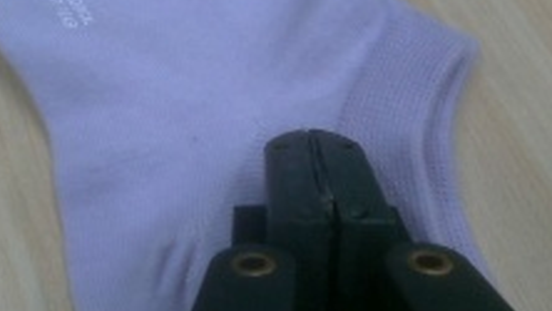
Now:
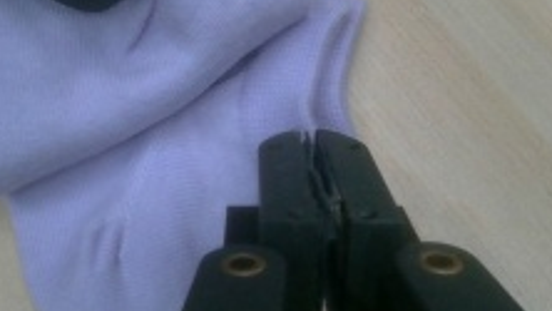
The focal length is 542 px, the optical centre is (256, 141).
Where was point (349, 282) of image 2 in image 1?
on the gripper
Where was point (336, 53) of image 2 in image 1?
moved
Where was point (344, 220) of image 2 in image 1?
on the gripper
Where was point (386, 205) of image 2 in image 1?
on the gripper
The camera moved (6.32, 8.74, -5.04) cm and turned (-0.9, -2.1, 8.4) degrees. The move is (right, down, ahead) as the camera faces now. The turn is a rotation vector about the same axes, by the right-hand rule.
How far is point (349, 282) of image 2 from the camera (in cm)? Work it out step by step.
Match in image 1: it moves with the camera, so can't triangulate
Depth by eye ≈ 7.4 cm
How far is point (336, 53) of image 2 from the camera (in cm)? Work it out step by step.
Match in image 1: it moved, so can't triangulate
Depth by eye ≈ 13.6 cm
